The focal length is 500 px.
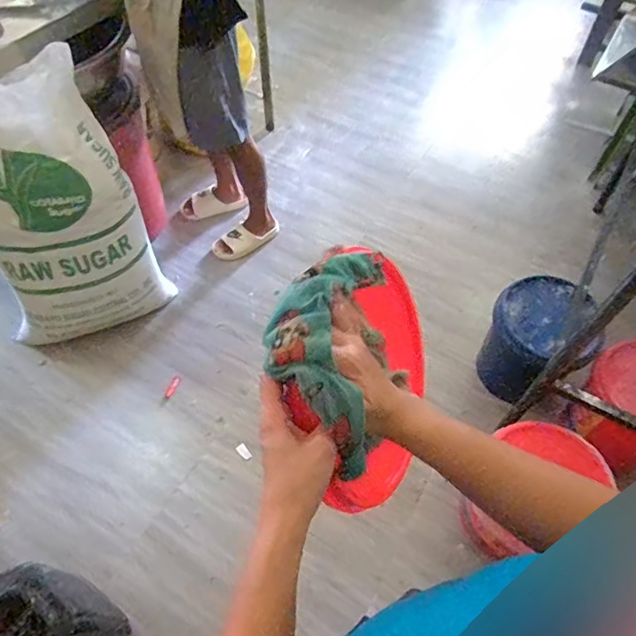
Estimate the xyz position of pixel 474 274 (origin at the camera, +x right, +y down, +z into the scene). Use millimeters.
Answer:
(567, -157, 1831)

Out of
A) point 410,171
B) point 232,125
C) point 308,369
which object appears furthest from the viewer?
point 410,171

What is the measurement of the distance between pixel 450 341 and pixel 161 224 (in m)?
1.181

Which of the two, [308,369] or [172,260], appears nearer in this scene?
[308,369]

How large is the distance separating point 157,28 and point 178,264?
2.635 ft

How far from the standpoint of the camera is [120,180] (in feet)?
4.513

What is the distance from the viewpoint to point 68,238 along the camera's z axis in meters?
1.363

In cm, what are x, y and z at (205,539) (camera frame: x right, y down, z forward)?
(-30.5, 60.1, 136.8)

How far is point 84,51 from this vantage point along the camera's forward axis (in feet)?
4.881

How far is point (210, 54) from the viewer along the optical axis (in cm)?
137.1

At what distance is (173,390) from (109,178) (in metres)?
0.657

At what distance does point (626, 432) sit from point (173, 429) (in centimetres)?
125.7

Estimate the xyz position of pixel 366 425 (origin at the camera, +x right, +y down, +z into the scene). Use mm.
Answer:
(41, 90, 424)

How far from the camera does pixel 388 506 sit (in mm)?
1389

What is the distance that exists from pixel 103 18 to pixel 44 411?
3.858 feet

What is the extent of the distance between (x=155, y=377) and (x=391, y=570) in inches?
35.50

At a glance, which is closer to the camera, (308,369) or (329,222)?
(308,369)

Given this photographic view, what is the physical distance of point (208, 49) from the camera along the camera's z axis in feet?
4.455

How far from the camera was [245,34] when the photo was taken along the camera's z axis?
1.987 meters

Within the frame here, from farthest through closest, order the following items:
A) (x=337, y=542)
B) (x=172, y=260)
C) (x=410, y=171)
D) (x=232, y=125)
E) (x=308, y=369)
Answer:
1. (x=410, y=171)
2. (x=172, y=260)
3. (x=232, y=125)
4. (x=337, y=542)
5. (x=308, y=369)

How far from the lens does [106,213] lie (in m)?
1.367

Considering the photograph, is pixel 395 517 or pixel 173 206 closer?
pixel 395 517

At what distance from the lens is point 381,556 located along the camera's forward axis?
4.378 ft
